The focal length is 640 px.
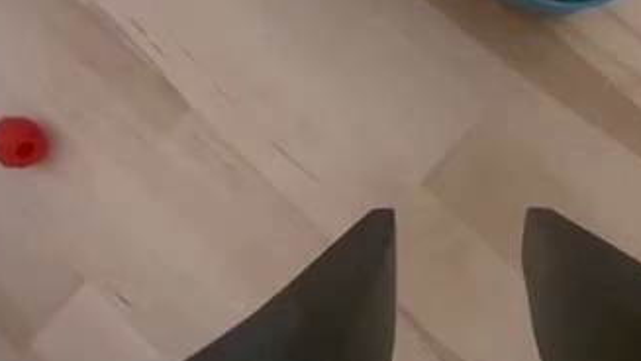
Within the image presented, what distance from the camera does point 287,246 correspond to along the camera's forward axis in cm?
30.2

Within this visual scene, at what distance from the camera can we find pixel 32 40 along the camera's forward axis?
12.83 inches

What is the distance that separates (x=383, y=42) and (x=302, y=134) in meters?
0.057

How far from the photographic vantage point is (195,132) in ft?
1.017

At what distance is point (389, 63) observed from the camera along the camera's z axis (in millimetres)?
292

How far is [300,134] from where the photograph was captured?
0.985ft

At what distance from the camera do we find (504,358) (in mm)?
282

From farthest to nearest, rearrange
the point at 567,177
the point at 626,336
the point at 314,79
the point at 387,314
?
the point at 314,79 > the point at 567,177 > the point at 387,314 > the point at 626,336

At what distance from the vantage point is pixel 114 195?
31.8cm

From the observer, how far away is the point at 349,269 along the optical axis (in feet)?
0.267

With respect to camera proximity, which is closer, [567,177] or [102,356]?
[567,177]

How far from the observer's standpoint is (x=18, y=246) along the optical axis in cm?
32.7

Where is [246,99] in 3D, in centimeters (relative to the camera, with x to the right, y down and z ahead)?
(-3.4, -3.9, 30.5)

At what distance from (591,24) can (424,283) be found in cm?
14.1

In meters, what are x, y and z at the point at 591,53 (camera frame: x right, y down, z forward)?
(0.124, -0.058, 0.274)

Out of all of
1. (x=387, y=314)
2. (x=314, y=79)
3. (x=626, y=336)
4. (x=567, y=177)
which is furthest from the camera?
(x=314, y=79)

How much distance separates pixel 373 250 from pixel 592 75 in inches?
8.95

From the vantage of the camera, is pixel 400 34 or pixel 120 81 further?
pixel 120 81

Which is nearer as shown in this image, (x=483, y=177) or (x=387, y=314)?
(x=387, y=314)

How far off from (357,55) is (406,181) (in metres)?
0.063

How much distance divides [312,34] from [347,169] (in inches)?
2.60

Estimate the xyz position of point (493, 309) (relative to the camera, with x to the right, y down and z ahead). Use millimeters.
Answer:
(78, 57, 283)

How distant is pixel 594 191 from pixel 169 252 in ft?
0.650
